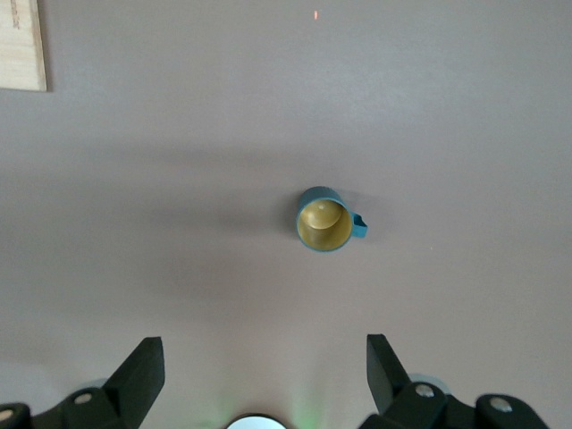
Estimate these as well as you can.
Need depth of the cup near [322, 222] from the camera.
57.7 centimetres
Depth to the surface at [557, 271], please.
59.1 centimetres
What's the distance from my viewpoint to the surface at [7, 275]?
64.1 centimetres
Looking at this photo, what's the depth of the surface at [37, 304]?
65.6 centimetres
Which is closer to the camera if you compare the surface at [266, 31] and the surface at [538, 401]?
the surface at [266, 31]
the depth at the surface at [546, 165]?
54.3 centimetres
